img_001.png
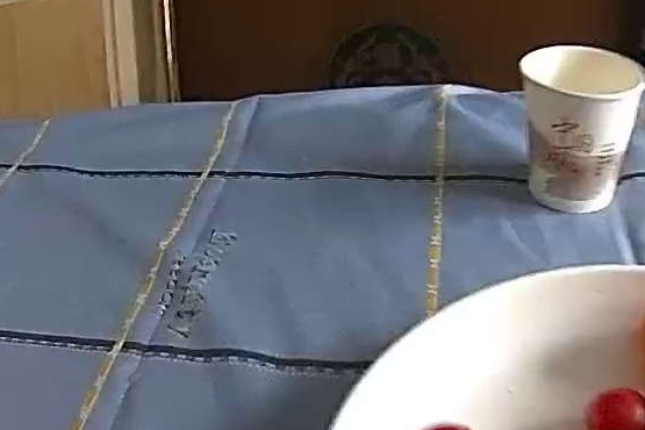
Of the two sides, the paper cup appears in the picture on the right.
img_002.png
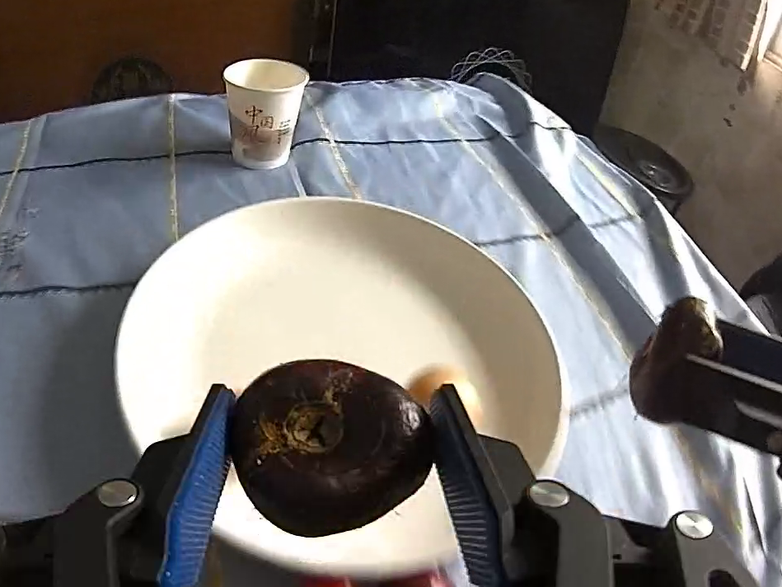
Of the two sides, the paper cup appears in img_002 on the left.
